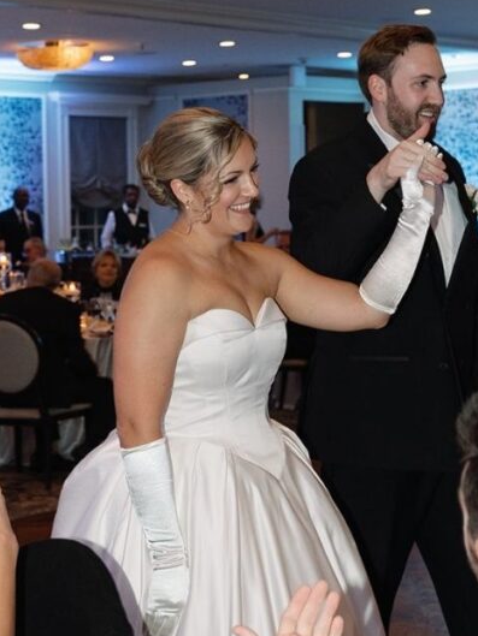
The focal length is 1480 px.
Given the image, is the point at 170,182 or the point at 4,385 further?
the point at 4,385

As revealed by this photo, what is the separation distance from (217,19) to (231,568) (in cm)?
996

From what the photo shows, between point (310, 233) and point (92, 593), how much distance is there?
132cm

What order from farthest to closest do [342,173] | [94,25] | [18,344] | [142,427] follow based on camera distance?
[94,25] → [18,344] → [342,173] → [142,427]

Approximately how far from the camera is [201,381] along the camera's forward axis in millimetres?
2971

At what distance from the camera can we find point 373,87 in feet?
10.9

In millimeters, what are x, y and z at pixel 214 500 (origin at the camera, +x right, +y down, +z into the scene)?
(-48, 363, 2939)

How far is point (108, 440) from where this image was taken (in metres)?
3.16

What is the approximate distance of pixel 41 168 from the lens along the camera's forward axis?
1797 centimetres

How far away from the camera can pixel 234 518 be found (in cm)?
292

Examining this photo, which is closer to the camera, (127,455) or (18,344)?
(127,455)

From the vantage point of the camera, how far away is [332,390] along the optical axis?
3.42 m

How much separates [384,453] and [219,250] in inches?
25.8

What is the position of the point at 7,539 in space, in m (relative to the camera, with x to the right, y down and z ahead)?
(-0.32, 0.31, 2.07)

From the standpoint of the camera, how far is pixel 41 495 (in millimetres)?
7556

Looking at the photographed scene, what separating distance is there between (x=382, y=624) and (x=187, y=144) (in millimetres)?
1174

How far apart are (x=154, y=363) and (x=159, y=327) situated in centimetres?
7

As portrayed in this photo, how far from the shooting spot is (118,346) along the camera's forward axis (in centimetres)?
290

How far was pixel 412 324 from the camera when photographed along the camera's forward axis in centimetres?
336

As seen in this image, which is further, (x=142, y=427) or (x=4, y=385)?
(x=4, y=385)

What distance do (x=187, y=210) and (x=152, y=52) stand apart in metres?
12.6

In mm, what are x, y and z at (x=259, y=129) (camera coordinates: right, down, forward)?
(243, -2245, 17593)

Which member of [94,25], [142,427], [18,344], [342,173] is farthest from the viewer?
[94,25]
